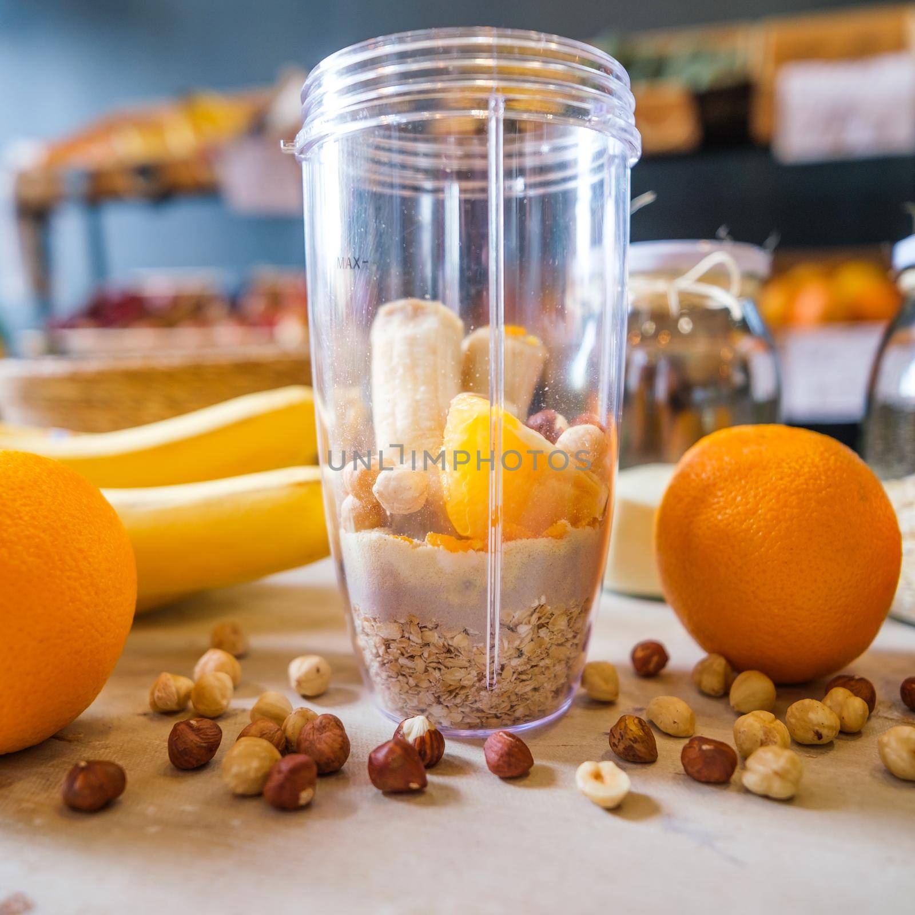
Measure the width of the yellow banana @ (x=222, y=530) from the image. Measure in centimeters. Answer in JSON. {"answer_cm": 3.7}
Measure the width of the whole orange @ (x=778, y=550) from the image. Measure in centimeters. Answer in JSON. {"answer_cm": 7.7}
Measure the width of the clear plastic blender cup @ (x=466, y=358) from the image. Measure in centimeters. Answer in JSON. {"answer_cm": 8.6}
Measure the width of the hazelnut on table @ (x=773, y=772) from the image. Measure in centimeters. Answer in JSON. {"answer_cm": 1.3}
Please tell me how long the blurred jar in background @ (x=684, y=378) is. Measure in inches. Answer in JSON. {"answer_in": 5.4}
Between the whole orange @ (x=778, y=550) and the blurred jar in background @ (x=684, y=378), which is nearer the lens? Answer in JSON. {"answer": "whole orange"}
